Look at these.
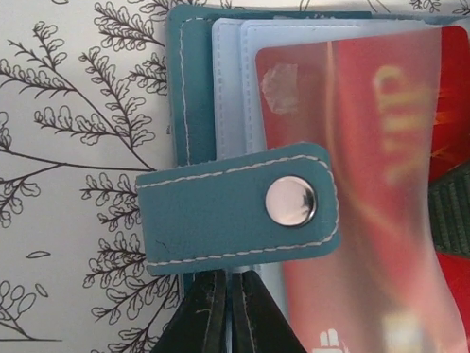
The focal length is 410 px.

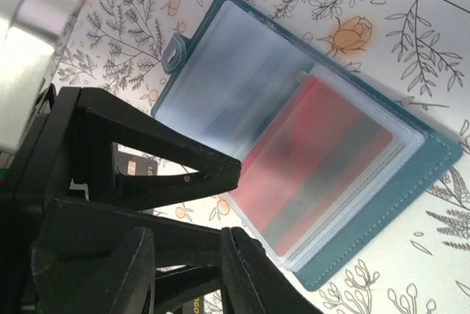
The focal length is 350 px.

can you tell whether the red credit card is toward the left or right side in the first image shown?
Right.
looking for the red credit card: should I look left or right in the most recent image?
Right.
